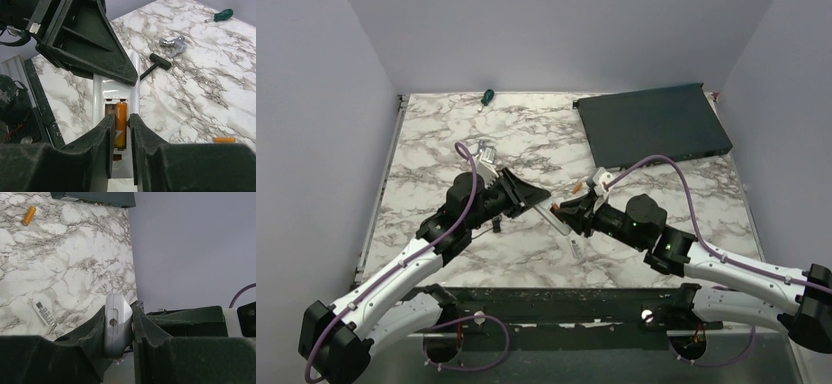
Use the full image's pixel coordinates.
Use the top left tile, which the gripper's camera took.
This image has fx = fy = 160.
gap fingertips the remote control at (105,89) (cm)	3.4
